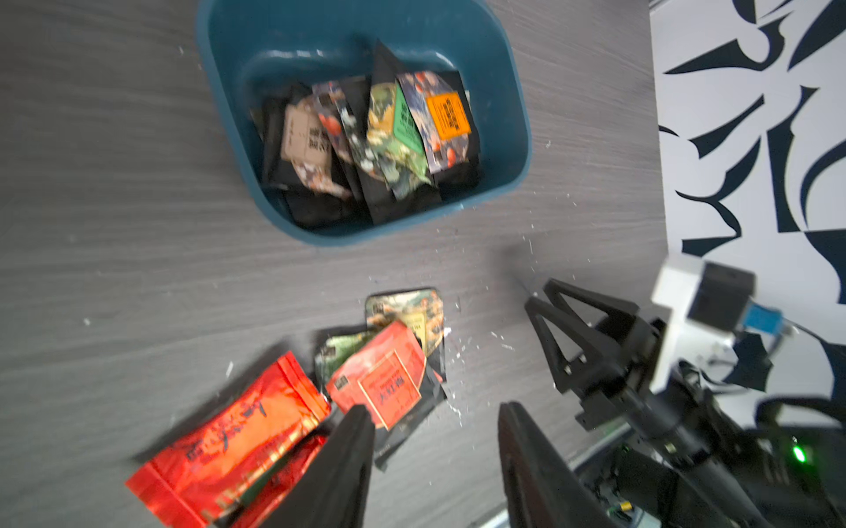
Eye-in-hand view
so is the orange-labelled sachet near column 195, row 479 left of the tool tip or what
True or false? True.
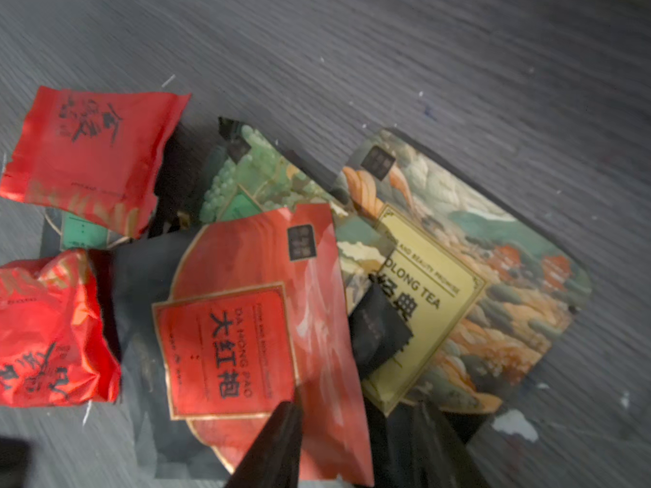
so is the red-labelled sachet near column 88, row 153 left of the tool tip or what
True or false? True.
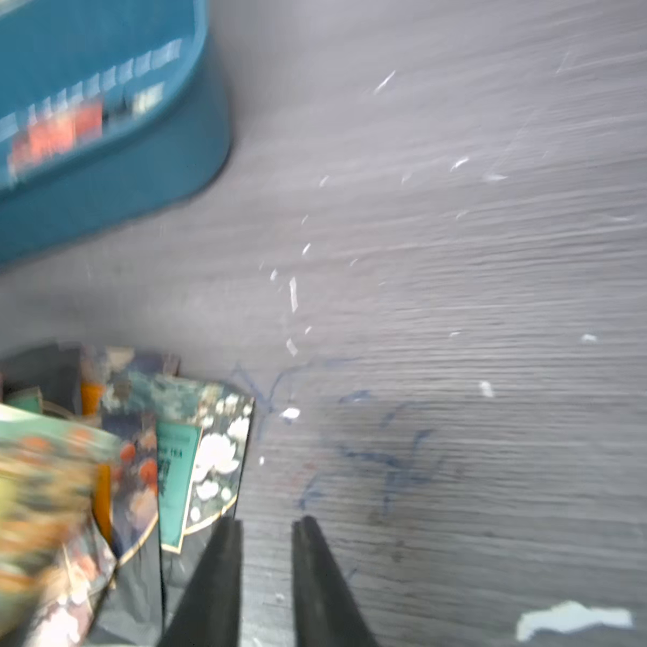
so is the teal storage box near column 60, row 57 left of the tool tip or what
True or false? True.
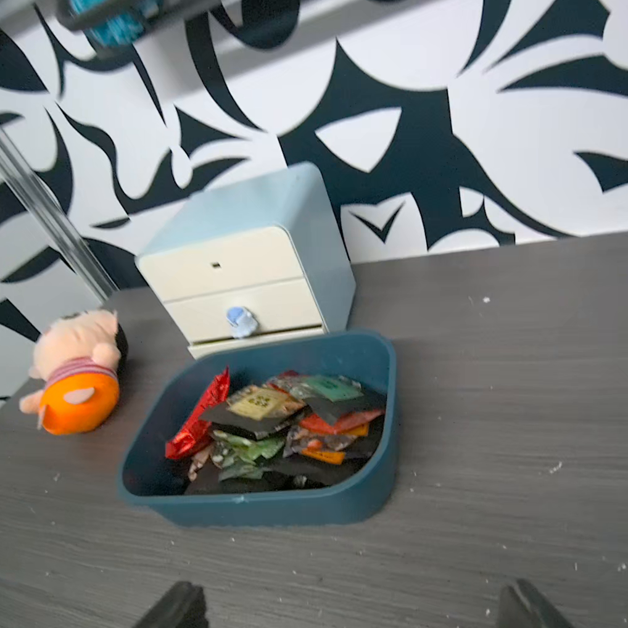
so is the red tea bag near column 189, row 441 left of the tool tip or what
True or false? True.
